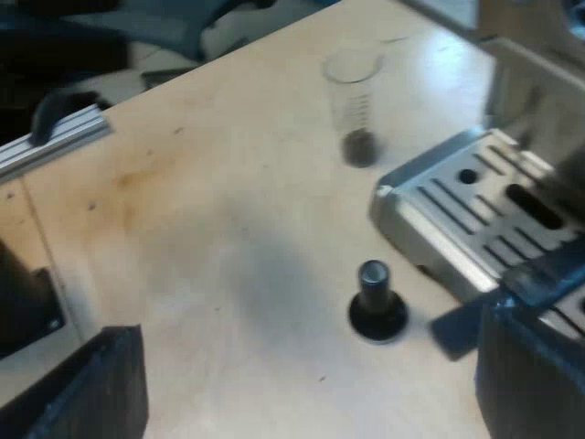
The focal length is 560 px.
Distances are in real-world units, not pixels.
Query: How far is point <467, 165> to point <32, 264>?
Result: Roughly 43.7 cm.
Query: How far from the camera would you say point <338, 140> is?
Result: Roughly 62.2 cm.
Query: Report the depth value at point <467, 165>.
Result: Roughly 49.5 cm.
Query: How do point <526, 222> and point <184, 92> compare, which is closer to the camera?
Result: Point <526, 222>.
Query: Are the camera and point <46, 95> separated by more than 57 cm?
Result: Nope.
